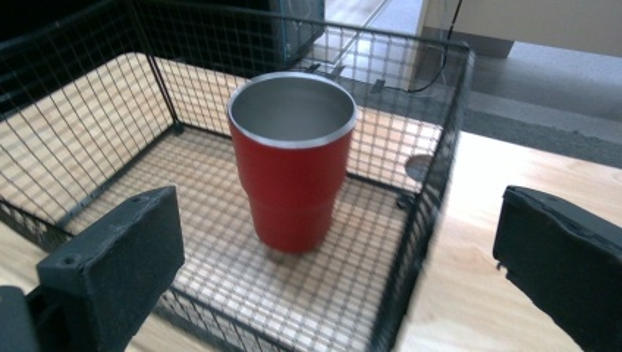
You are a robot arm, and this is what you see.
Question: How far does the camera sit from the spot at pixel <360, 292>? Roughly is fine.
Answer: approx. 27 centimeters

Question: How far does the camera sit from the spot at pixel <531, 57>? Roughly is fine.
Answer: approx. 183 centimeters

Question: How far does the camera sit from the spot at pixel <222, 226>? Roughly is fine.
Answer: approx. 31 centimeters

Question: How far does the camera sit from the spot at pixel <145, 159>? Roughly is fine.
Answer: approx. 38 centimeters

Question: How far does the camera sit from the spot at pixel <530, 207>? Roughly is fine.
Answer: approx. 7 centimeters

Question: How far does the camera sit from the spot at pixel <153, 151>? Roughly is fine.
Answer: approx. 39 centimeters

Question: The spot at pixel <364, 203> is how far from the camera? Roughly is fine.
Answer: approx. 33 centimeters

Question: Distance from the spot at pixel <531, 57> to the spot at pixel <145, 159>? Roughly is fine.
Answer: approx. 217 centimeters

